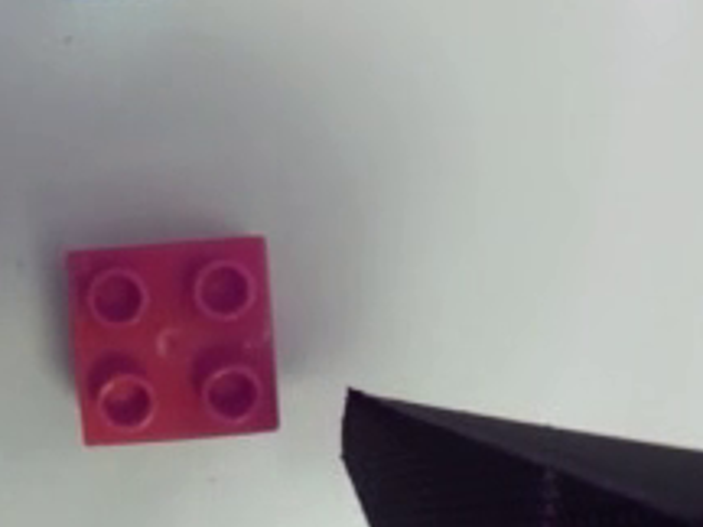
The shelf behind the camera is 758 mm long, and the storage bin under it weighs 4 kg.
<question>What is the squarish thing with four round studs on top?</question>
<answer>It is a plastic toy building brick.</answer>
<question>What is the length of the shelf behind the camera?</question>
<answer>The shelf is 758 mm long.</answer>
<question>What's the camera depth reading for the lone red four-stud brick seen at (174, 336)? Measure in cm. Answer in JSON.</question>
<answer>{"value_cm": 11.3}</answer>
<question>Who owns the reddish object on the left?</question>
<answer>Can't tell from the photo.</answer>
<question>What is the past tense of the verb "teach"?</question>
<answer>Taught</answer>
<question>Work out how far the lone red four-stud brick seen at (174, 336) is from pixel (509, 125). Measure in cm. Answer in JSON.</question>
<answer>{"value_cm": 7.9}</answer>
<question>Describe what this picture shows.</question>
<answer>A pinkish-red toy brick with four studs sits on a pale surface, with a dark, pointed object reaching in from the lower right.</answer>
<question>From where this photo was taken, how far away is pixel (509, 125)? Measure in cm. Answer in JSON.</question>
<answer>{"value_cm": 14.6}</answer>
